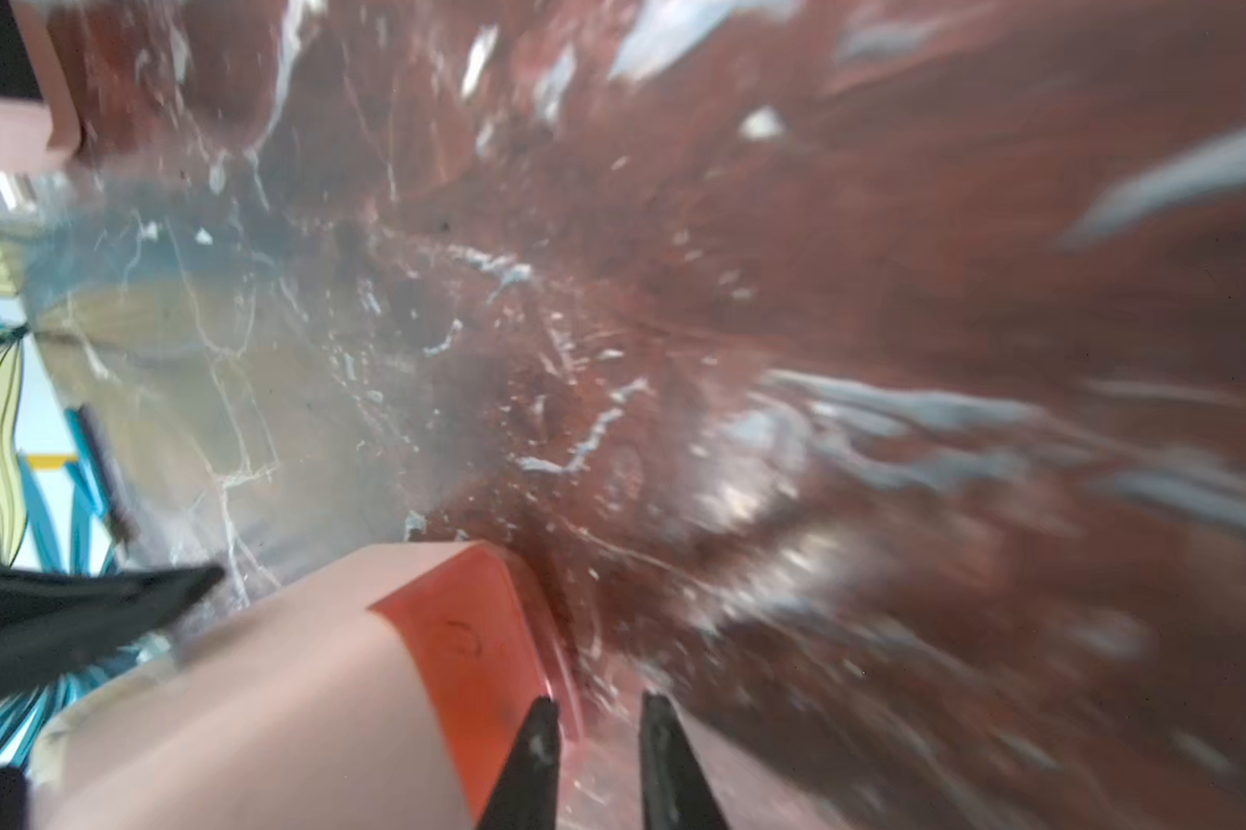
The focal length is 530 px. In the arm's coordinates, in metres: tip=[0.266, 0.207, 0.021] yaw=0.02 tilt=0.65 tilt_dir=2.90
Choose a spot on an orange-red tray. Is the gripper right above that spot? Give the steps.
Orange-red tray: at (474, 652)
Spot straight below the gripper: (641, 675)
Error right in the picture ≈ -0.024 m
Error up in the picture ≈ 0.007 m
Picture right, in the arm's axes = (cos(yaw), sin(yaw)) = (cos(0.02), sin(0.02)) = (1.000, 0.020)
Picture up, in the arm's axes = (-sin(yaw), cos(yaw)) = (-0.020, 1.000)
Move = error right × picture right + error up × picture up = -0.024 × (1.000, 0.020) + 0.007 × (-0.020, 1.000) = (-0.024, 0.007) m
Target = tip + move = (0.266, 0.207) + (-0.024, 0.007) = (0.242, 0.214) m
Length of the move = √((-0.024)² + 0.007²) = 0.025 m
Lined up (within 0.02 m)? 0.025 ≥ 0.02, so no
